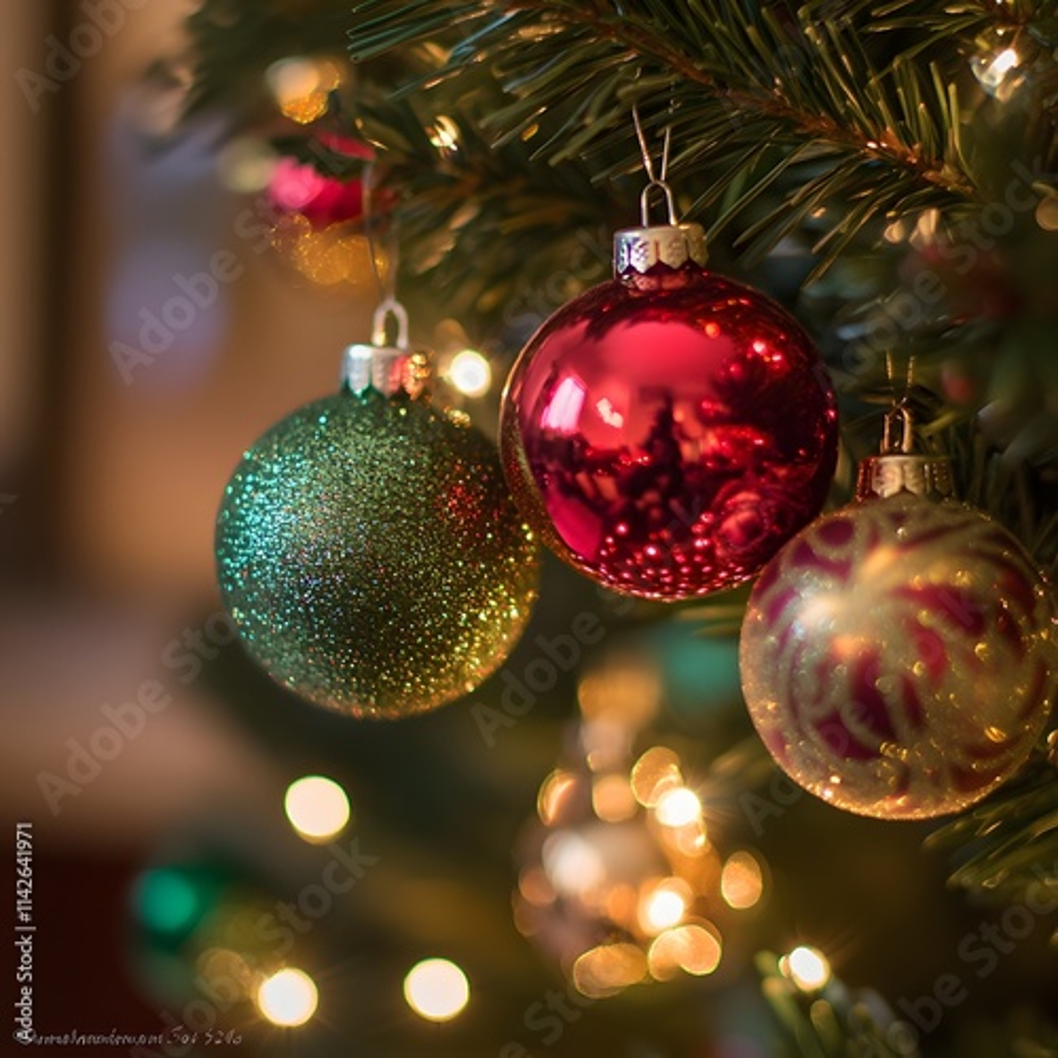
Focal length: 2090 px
What's the physical length of the ornament hanging hook at x=652, y=174? In inches, please. Roughly is fine. Reply in plain English. Answer: Around 1 inch, longest side.
Does a 1.8 inches opening suffice to grasp the silver ornament cap at x=657, y=242 across its width? Answer: Yes.
